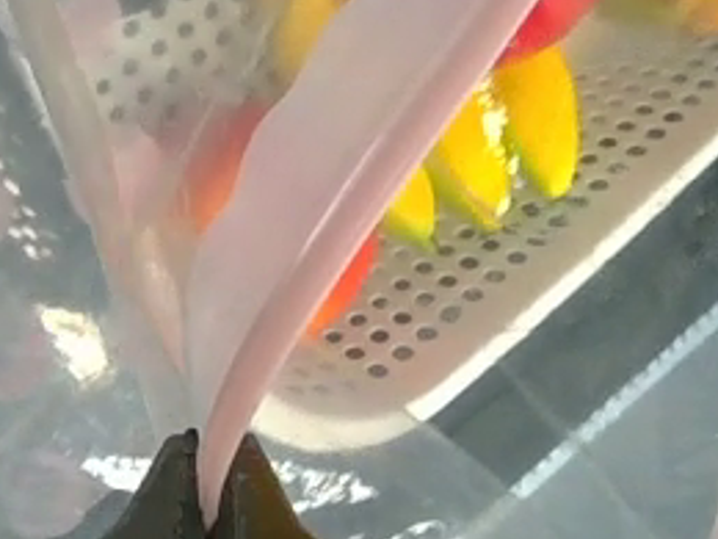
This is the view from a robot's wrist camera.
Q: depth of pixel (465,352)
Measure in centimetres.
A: around 37.1 centimetres
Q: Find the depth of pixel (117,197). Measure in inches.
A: around 14.1 inches
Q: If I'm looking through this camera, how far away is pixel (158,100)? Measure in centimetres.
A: around 36.1 centimetres
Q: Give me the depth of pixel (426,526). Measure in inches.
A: around 19.5 inches
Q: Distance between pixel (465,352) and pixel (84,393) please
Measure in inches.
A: around 5.2 inches
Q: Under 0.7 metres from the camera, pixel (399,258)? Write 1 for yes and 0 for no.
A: 1
